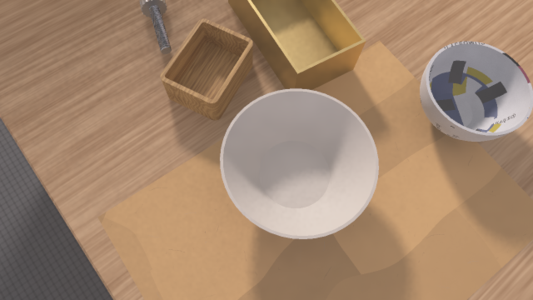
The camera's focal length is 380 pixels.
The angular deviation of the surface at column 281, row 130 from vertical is 37°.
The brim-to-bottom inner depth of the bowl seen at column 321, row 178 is 3.6 cm.
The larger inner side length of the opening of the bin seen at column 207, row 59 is 6.4 cm.
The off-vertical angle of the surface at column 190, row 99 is 0°.
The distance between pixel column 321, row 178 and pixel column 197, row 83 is 13.9 cm.
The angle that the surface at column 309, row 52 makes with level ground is 0°.
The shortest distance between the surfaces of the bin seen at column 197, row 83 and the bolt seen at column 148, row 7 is 1.6 cm.
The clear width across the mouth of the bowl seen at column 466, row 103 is 8.1 cm.
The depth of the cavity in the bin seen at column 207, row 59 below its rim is 2.8 cm.
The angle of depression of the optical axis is 69°.
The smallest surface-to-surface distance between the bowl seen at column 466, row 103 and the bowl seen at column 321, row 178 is 5.7 cm.
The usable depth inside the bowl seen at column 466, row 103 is 4.4 cm.
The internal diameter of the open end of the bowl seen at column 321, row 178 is 11.1 cm.
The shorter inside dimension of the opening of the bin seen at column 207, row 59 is 4.6 cm.
